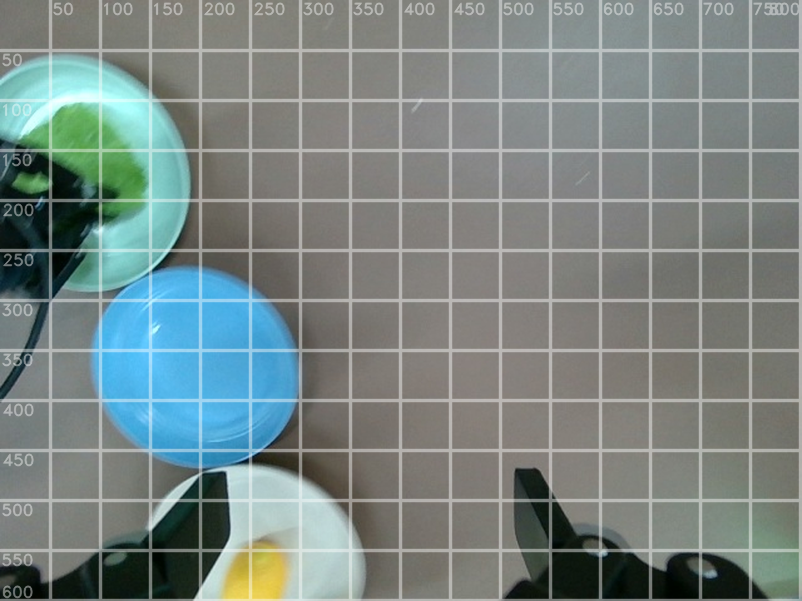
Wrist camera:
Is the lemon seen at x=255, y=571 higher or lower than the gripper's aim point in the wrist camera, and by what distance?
That's 230 millimetres down, gripper frame.
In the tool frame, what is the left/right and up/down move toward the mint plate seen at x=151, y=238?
Move the gripper 217 millimetres to the left and 85 millimetres up.
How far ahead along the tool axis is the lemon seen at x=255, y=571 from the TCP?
It's 272 millimetres.
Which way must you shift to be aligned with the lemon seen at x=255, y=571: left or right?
Pretty sure it's left.
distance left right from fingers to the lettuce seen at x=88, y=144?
Around 264 millimetres to the left.
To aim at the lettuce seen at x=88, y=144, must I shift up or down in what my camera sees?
Up in the wrist-cam view.
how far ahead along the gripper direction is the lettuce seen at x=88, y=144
281 millimetres along the approach axis.
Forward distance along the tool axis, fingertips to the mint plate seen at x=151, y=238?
The mint plate seen at x=151, y=238 is 289 millimetres ahead.
